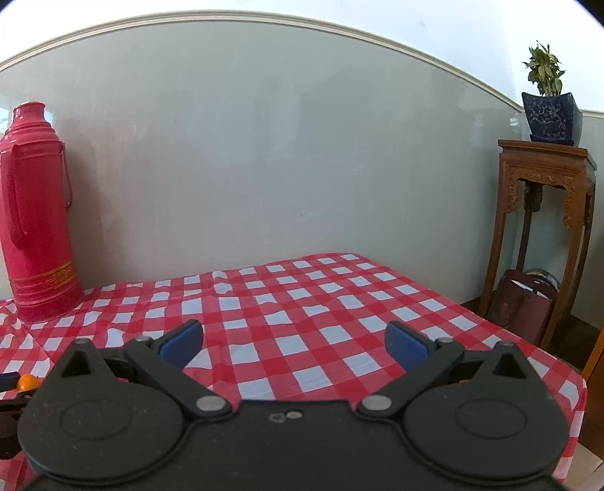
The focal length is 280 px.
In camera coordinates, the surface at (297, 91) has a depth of 51.2 centimetres.
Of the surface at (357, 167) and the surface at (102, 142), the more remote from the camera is the surface at (357, 167).
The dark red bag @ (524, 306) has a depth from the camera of 60.7 centimetres.
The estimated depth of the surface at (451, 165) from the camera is 70.4 centimetres.
